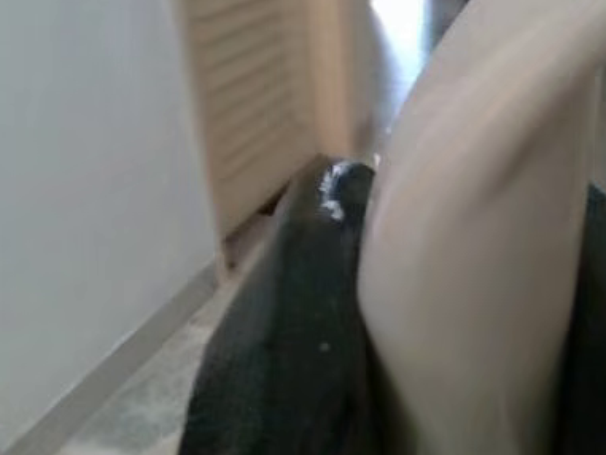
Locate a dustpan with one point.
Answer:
(495,155)

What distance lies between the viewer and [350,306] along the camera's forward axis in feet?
0.197

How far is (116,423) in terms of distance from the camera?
107.3 centimetres

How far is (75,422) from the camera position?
105.6 cm

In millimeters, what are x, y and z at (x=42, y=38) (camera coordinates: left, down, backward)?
(344, -251, -878)

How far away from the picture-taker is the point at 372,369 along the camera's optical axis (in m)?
0.061

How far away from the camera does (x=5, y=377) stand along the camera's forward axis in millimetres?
935

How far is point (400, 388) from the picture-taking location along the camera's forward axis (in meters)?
0.061

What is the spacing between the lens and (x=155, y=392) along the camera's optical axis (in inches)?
44.18

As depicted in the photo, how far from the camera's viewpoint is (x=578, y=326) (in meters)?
0.061

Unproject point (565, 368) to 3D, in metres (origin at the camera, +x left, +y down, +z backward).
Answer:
(-0.026, 0.014, -0.062)
